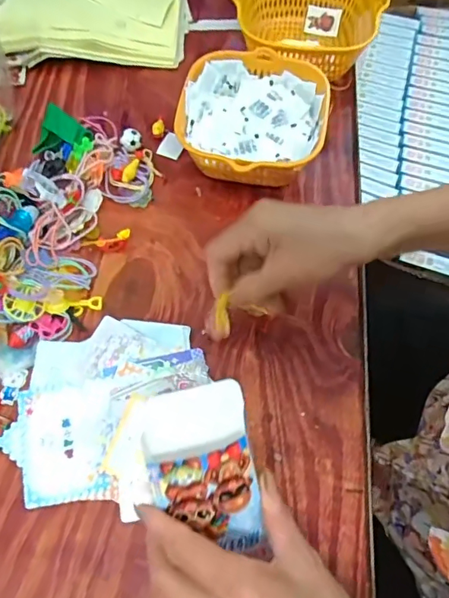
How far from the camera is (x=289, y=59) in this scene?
1.518 feet

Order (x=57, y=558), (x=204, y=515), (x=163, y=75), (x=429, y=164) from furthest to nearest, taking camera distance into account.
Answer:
(x=429, y=164), (x=163, y=75), (x=57, y=558), (x=204, y=515)

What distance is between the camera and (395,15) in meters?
0.715

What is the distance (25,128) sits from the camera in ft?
1.650

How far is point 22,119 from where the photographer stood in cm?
50.6

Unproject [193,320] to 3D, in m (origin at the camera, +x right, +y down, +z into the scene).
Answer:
(-0.027, 0.018, 0.413)

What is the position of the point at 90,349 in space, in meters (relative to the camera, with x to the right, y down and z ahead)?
(-0.111, 0.042, 0.391)

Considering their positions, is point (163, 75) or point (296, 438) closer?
point (296, 438)

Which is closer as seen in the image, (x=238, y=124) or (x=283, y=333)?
(x=283, y=333)

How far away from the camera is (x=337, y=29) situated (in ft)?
1.837

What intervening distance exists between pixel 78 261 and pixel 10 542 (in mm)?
228

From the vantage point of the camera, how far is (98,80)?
541mm

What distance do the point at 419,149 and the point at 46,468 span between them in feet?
1.892

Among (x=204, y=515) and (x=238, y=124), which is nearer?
(x=204, y=515)

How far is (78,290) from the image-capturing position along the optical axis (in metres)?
0.413

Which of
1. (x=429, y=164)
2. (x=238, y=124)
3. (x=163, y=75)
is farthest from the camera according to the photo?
(x=429, y=164)

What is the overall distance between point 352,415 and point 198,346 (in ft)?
0.456

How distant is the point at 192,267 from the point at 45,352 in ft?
0.480

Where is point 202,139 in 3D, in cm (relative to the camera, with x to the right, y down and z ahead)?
(-2.1, -15.1, 44.4)

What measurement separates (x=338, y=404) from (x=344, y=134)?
0.916 ft

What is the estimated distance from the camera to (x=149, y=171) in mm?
473

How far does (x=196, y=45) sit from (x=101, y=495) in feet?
1.623

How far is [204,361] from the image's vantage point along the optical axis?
38.8 centimetres
